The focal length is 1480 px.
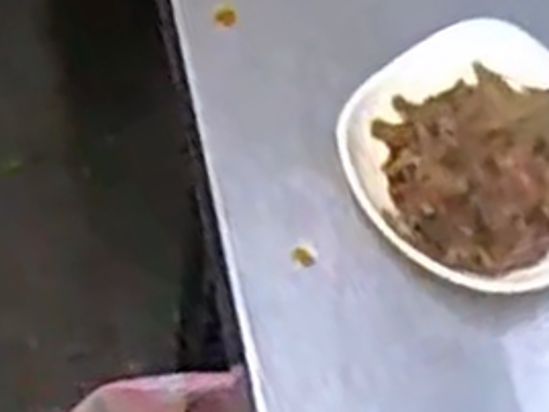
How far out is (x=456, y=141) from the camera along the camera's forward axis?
22.65 inches

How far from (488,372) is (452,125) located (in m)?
0.096

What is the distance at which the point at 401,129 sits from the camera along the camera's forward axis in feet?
1.934

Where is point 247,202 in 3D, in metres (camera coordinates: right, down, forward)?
(-0.010, -0.001, 0.575)

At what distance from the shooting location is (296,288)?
1.871 feet

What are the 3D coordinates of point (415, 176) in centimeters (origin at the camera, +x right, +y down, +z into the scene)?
(5.3, -1.1, 57.1)

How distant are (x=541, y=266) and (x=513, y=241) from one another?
0.014m

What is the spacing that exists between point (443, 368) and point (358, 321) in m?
0.035

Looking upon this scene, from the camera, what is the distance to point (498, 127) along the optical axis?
0.579 meters

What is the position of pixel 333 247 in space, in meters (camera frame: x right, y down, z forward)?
(0.022, 0.016, 0.571)

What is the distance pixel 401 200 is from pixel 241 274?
6.7cm

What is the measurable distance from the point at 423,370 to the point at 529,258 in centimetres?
5.9

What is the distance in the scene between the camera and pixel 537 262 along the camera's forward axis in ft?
1.854

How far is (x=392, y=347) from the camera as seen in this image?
0.556 m

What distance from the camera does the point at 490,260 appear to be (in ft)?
1.814

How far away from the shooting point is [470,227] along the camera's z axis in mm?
552

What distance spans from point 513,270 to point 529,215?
0.022 m

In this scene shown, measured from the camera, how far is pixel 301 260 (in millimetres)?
572
